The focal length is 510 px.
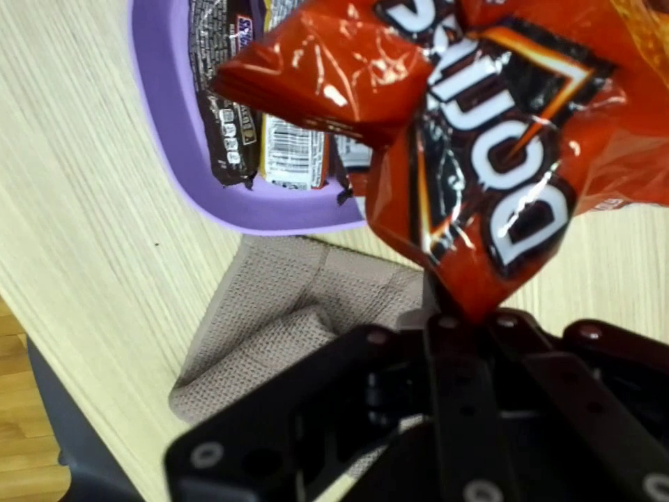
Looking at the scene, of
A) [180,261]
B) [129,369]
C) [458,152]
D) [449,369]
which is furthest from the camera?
[129,369]

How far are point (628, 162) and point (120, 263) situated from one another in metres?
0.359

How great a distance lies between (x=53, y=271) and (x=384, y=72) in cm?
36.1

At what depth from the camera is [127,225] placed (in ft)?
1.235

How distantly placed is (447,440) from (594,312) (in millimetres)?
374

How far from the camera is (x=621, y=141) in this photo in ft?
0.368

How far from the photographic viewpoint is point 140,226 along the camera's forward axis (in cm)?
37.7

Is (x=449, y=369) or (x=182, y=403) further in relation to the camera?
(x=182, y=403)

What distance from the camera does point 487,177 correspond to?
0.384ft

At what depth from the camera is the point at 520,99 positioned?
113 mm

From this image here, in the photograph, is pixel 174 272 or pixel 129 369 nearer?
pixel 174 272

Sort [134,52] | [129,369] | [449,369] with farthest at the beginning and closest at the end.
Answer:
1. [129,369]
2. [134,52]
3. [449,369]

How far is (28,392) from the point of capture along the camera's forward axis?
1.443 metres

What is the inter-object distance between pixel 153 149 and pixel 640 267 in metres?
0.366

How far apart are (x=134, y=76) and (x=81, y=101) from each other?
0.203 ft

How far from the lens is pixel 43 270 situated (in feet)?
1.299

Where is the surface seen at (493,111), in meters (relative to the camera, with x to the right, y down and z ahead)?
(0.036, -0.032, 0.114)

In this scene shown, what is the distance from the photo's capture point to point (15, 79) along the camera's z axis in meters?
0.330

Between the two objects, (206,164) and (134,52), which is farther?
(206,164)

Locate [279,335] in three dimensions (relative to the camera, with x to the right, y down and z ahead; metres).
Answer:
(-0.041, 0.062, 0.379)

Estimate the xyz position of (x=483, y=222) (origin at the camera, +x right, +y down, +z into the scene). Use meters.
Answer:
(0.035, -0.007, 0.120)

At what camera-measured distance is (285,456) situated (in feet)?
0.277

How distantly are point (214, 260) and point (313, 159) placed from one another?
124mm
